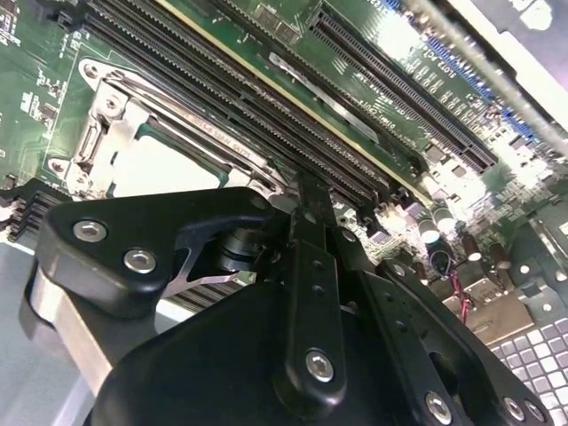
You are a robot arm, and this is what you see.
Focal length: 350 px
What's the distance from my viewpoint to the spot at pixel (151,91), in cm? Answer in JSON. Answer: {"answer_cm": 14.0}
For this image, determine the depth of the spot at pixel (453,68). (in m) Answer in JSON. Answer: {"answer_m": 0.127}
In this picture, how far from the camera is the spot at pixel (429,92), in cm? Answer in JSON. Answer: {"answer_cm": 12.9}
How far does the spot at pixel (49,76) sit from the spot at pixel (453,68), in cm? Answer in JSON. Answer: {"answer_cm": 15.9}
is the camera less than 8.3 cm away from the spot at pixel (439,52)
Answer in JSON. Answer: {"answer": false}
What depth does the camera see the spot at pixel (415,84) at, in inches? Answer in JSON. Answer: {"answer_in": 5.0}
